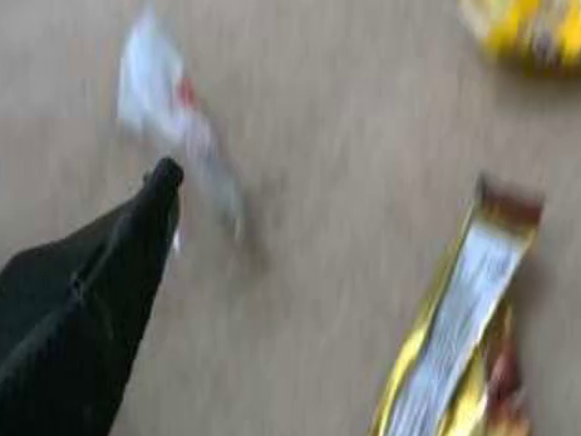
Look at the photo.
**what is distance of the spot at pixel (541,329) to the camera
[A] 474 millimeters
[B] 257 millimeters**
[B]

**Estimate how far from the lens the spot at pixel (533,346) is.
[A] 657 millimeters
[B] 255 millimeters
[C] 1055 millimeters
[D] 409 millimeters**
[B]

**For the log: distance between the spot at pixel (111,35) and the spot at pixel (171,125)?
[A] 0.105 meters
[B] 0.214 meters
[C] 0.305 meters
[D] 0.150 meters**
[A]

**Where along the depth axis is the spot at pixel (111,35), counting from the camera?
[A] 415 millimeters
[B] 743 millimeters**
[A]

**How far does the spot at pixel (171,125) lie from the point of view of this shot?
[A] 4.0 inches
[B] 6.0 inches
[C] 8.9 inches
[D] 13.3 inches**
[D]

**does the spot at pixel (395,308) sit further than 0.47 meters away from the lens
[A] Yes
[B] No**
[B]

